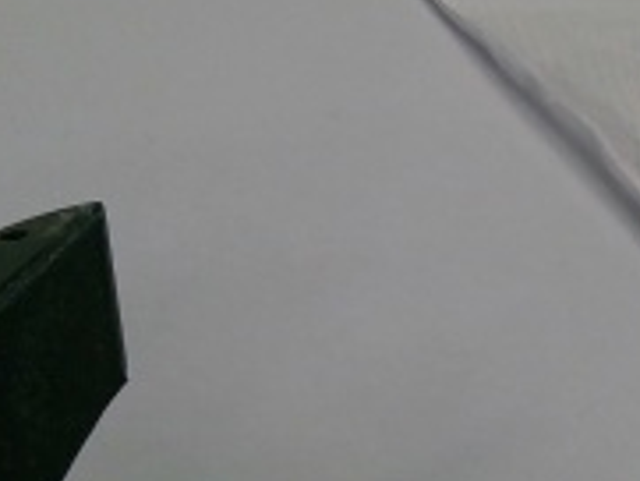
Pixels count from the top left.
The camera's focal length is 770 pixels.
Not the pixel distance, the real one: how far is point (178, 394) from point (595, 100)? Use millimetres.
My estimate is 201 mm.
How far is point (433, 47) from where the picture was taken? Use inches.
It's about 11.3 in away.
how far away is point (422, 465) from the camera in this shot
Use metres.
0.163 m or so.
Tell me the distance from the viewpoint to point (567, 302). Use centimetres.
I'd say 20.7 cm.
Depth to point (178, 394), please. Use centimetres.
Somewhere near 16.3 cm.
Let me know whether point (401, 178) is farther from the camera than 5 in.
Yes
